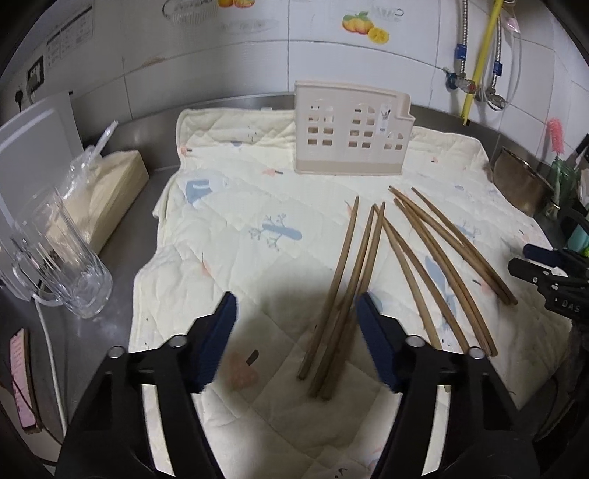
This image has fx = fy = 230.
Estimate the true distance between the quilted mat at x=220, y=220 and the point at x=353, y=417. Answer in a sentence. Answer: The quilted mat at x=220, y=220 and the point at x=353, y=417 are 245 mm apart.
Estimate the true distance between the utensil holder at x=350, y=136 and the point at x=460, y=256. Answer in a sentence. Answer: The utensil holder at x=350, y=136 and the point at x=460, y=256 are 227 mm apart.
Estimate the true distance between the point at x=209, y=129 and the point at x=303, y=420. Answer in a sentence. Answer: The point at x=209, y=129 and the point at x=303, y=420 are 423 mm apart.
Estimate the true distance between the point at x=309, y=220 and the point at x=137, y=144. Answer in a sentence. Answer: The point at x=309, y=220 and the point at x=137, y=144 are 386 mm apart.
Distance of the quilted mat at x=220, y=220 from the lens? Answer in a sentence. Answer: Seen from the camera, the quilted mat at x=220, y=220 lies at a depth of 264 mm.
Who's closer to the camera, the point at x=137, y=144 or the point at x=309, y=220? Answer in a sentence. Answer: Of the point at x=137, y=144 and the point at x=309, y=220, the lower depth value goes to the point at x=309, y=220.
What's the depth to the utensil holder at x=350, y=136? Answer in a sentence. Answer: The estimated depth of the utensil holder at x=350, y=136 from the camera is 305 mm.
